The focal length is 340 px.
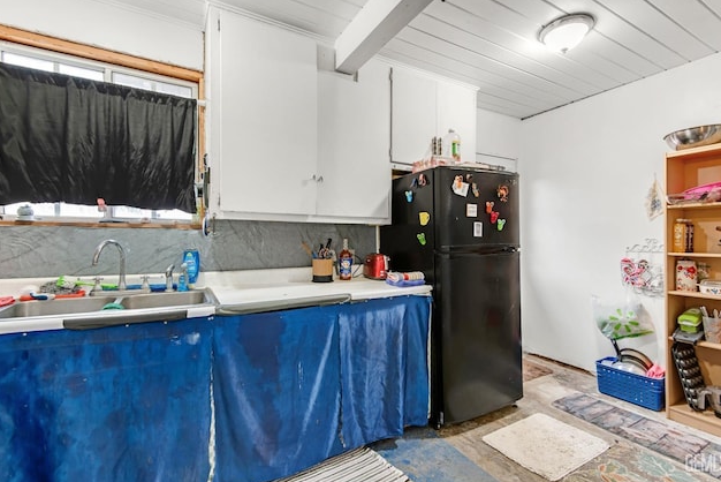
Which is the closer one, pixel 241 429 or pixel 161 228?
pixel 241 429

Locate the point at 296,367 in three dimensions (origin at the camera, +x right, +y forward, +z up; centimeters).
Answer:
(-33, 173, -64)

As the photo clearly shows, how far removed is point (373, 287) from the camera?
6.92 ft

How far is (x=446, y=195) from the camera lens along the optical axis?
212 centimetres

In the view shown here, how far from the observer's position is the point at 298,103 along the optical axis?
210cm

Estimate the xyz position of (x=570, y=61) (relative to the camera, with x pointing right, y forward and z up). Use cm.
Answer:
(157, 254, 134)

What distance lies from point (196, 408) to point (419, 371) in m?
1.26

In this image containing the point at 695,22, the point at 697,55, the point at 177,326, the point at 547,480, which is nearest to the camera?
the point at 177,326

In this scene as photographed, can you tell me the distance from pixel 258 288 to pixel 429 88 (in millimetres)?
1968

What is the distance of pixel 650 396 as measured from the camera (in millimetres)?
2461

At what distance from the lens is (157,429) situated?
1.44 meters

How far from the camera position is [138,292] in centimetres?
185

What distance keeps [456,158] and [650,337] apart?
2144 mm

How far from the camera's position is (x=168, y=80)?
2.14 m

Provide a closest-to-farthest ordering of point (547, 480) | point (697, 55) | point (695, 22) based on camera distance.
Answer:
point (547, 480), point (695, 22), point (697, 55)

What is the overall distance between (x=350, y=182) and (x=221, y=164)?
0.83m

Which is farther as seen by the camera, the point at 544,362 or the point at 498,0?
the point at 544,362

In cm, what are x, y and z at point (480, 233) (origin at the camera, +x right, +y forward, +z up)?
(80, 226, 5)

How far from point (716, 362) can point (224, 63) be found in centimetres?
378

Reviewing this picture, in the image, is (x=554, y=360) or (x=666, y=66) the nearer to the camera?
(x=666, y=66)

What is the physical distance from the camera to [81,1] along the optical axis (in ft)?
6.14

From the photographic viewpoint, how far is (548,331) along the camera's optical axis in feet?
11.5

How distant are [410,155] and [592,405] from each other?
2326 millimetres
